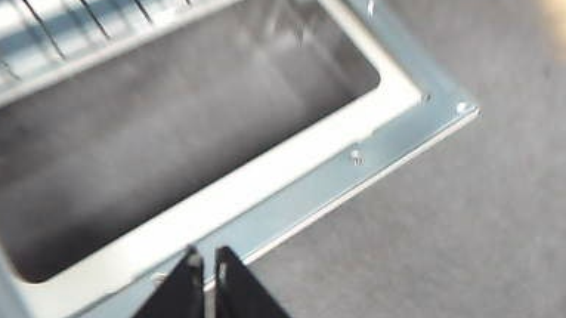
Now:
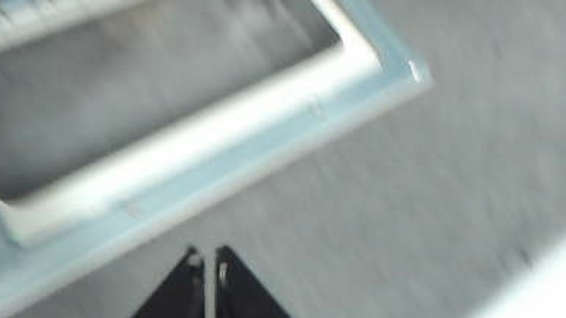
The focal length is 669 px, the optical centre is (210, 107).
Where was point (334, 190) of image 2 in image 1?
[377, 241]
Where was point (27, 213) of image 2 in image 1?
[45, 293]
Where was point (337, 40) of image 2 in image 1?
[372, 75]
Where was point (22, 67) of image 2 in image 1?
[39, 122]
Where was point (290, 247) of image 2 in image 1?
[332, 309]
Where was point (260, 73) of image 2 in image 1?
[291, 115]
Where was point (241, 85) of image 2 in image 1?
[271, 129]
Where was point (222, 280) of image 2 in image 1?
on the gripper
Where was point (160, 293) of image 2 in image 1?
on the gripper
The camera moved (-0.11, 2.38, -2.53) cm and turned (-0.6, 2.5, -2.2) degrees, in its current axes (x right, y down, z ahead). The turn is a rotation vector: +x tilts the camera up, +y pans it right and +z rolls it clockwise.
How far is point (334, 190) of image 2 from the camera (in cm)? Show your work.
Same point in image 1: (377, 241)
Lens distortion: small
Corrected for the turn = (377, 241) rotated by (0.6, -2.5, 2.2) degrees = (341, 238)
Shift in y = 238 − 190 = 48 px
Pixels from centre = 238 − 107 = 131 px
Depth = (focal length × move down − pixels from centre × move ahead) / shift = (669 × 2.38 − 131 × (-2.53)) / 48 = (1592.22 − (-331.43)) / 48 = 1923.65 / 48 = 40.1 cm
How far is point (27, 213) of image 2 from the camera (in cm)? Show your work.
Same point in image 1: (45, 293)
Lens distortion: small
Corrected for the turn = (45, 293) rotated by (0.6, -2.5, 2.2) degrees = (7, 281)
Shift in y = 281 − 213 = 68 px
Pixels from centre = 281 − 107 = 174 px
Depth = (focal length × move down − pixels from centre × move ahead) / shift = (669 × 2.38 − 174 × (-2.53)) / 68 = (1592.22 − (-440.22)) / 68 = 2032.44 / 68 = 29.9 cm
